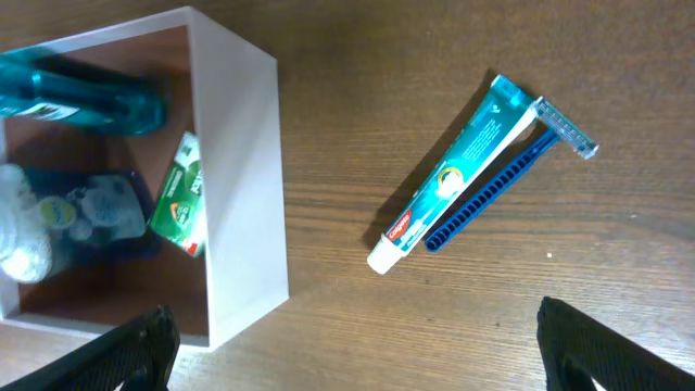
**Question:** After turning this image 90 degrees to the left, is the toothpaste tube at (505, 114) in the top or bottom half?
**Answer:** top

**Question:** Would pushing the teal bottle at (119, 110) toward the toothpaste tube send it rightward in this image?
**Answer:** yes

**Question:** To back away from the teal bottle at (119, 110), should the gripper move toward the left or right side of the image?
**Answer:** right

